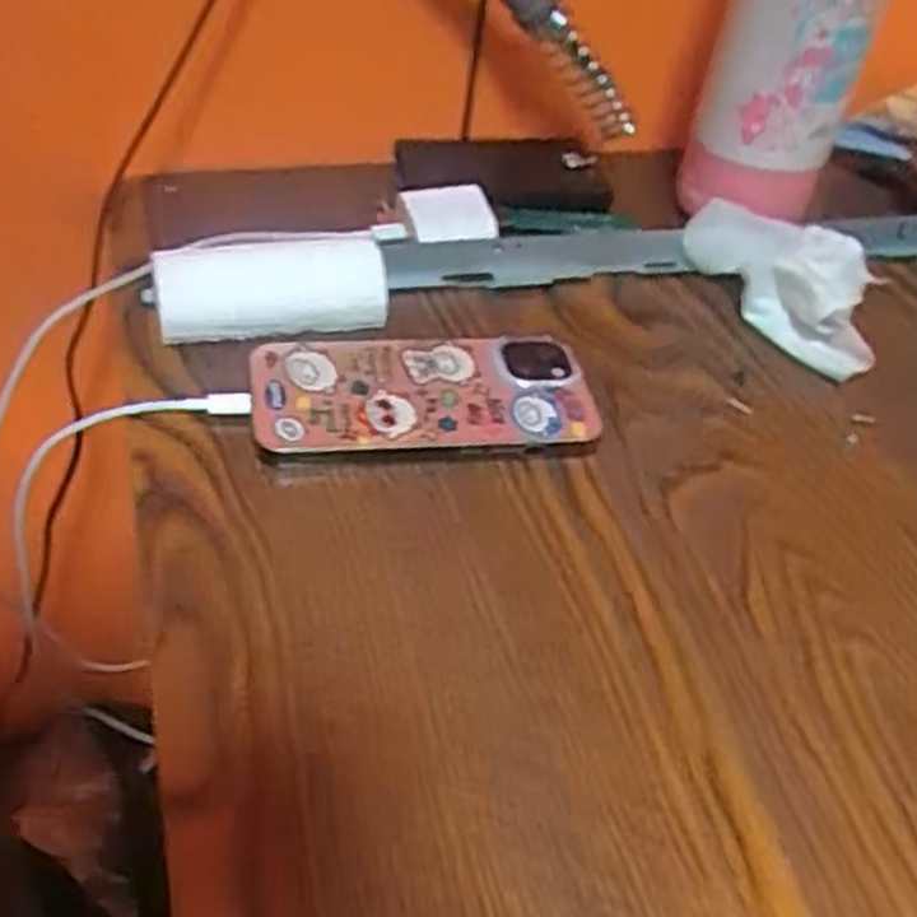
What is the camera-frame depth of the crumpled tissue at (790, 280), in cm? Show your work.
Edge pixels: (683, 228), (874, 356)
Physical span across the view ≈ 10.9 cm
Span in pixels = √((874 - 683)² + (356 - 228)²) = 230 px
Focal length ≈ 990 px
Depth = focal length × physical span / span in pixels = 990 × 10.9 / 230 = 46.9 cm
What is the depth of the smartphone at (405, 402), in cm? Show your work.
Edge pixels: (251, 400), (590, 389)
Physical span across the view ≈ 14.2 cm
Span in pixels = √((590 - 251)² + (400 - 389)²) = 339 px
Depth = focal length × physical span / span in pixels = 990 × 14.2 / 339 = 41.5 cm
